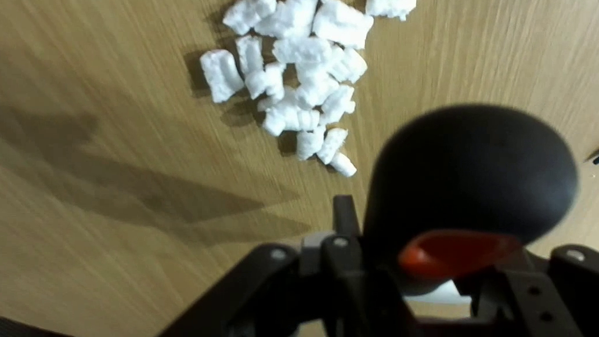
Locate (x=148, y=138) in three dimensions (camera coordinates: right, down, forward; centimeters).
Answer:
(-9.6, -1.9, 27.8)

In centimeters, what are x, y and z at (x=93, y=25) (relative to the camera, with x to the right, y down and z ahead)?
(-10.3, -7.2, 22.1)

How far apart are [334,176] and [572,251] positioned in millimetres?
236

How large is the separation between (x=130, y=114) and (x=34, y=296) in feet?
0.742

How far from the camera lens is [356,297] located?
0.304ft

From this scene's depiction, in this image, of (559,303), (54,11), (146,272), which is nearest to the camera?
(559,303)

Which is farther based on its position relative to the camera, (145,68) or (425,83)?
(425,83)

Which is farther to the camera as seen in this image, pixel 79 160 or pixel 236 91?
pixel 79 160

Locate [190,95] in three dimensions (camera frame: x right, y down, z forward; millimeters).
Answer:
(-65, -44, 260)

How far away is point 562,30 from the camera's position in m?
0.283

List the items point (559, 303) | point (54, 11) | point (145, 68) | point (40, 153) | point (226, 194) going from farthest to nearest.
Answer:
point (226, 194), point (40, 153), point (145, 68), point (54, 11), point (559, 303)

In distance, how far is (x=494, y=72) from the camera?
0.299 metres

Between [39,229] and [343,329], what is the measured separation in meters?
0.298

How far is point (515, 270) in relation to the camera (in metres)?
0.105

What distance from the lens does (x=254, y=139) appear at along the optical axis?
0.297 m

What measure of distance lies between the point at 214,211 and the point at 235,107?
104 mm

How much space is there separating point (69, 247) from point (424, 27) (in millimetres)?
305

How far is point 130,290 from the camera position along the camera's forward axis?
0.402 metres

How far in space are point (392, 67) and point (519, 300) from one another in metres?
0.209

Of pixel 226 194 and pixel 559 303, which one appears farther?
pixel 226 194

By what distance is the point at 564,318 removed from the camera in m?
0.085

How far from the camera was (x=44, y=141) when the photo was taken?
0.264 meters

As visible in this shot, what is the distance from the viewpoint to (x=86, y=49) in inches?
8.99
